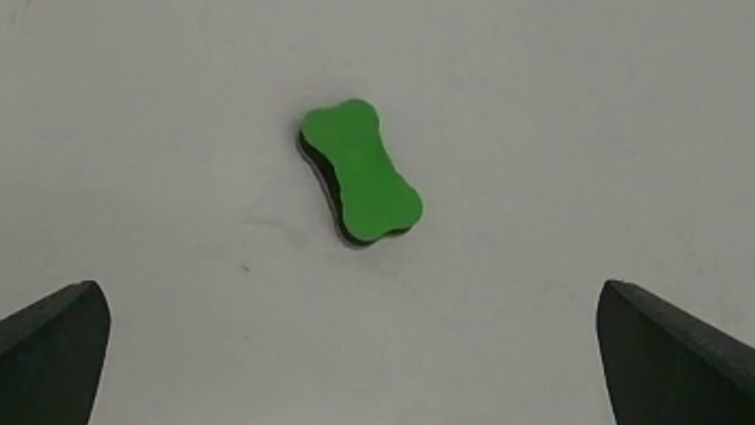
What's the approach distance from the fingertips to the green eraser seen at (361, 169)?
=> About 19.2 cm.
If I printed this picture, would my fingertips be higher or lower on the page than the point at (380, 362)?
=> Higher.
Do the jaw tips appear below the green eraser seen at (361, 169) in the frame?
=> Yes.
